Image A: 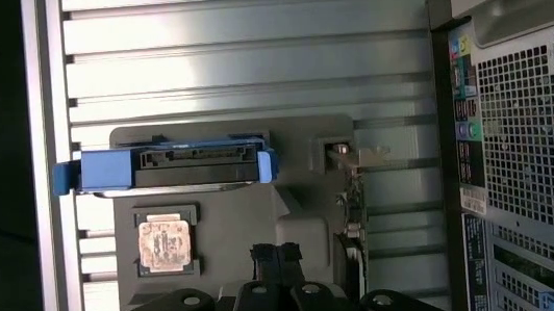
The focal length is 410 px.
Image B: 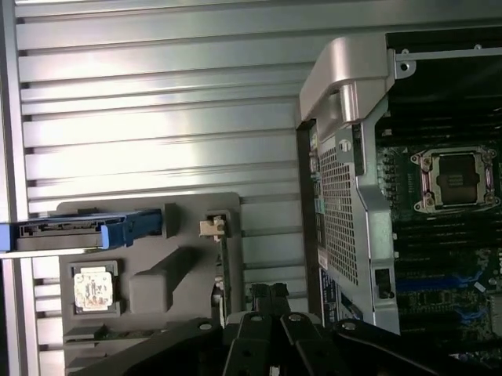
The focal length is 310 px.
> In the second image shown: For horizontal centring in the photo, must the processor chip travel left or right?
right
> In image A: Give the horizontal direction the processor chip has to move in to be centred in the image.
right
